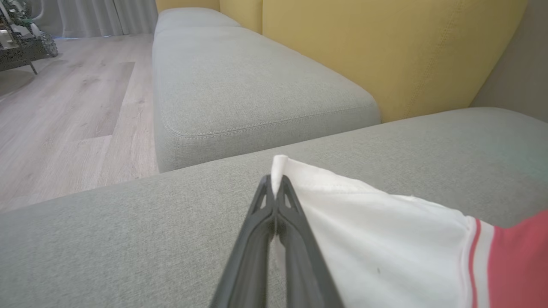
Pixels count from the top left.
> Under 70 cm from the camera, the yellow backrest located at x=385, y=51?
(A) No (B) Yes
(B) Yes
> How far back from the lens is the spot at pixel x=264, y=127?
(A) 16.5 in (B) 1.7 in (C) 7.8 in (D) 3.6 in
(A) 16.5 in
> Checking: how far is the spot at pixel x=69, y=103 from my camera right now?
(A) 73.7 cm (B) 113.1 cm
(B) 113.1 cm
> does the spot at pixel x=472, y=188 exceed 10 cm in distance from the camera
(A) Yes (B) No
(A) Yes
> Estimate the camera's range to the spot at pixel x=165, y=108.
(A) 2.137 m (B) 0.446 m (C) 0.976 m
(B) 0.446 m
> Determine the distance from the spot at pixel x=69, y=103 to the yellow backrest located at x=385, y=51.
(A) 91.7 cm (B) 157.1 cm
(B) 157.1 cm
